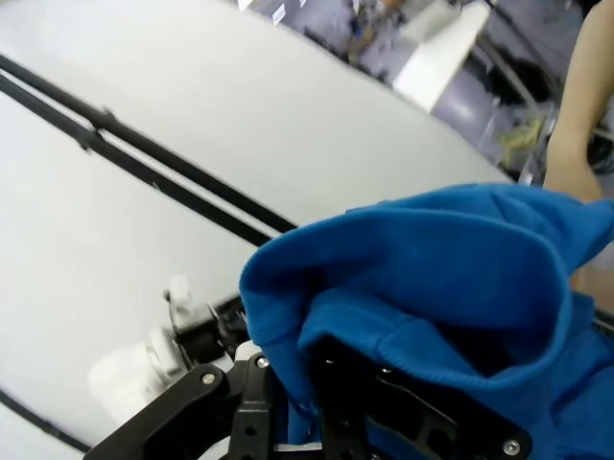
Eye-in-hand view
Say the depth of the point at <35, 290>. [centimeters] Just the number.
49.0
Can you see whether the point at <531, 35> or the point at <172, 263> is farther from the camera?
point at <531, 35>
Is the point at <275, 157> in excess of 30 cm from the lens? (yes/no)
yes
